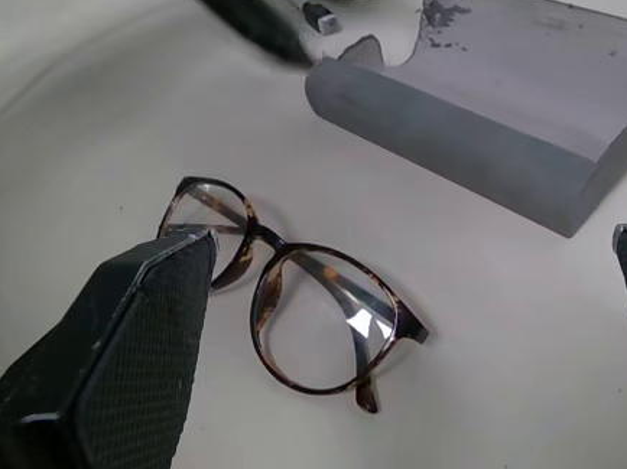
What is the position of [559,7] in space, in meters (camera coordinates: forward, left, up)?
(0.285, -0.129, 0.119)

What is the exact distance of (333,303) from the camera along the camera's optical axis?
8.39 inches

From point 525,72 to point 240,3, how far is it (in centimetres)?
16.7

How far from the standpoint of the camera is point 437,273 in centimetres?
21.8

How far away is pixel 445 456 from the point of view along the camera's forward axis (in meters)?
0.164

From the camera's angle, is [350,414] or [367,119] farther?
[367,119]

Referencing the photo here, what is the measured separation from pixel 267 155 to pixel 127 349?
230 millimetres

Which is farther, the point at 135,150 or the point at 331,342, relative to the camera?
the point at 135,150

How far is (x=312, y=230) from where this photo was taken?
24.7 cm

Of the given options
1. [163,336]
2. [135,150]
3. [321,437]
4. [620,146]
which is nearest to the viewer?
[163,336]

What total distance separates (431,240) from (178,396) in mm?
163

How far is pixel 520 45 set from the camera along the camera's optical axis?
302 millimetres

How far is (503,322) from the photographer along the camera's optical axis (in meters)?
0.196

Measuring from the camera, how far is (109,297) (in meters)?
0.072

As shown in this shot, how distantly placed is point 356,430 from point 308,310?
5.1 centimetres

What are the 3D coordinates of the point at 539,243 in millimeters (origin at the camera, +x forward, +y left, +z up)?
(220, -90, -3)

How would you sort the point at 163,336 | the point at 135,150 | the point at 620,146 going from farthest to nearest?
1. the point at 135,150
2. the point at 620,146
3. the point at 163,336

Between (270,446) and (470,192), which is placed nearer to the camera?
(270,446)

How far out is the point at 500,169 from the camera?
237 mm

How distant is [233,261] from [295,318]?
0.103 feet

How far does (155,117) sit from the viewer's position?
334 mm

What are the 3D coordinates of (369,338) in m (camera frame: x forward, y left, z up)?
(0.197, -0.019, -0.036)

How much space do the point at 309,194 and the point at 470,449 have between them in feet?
0.453
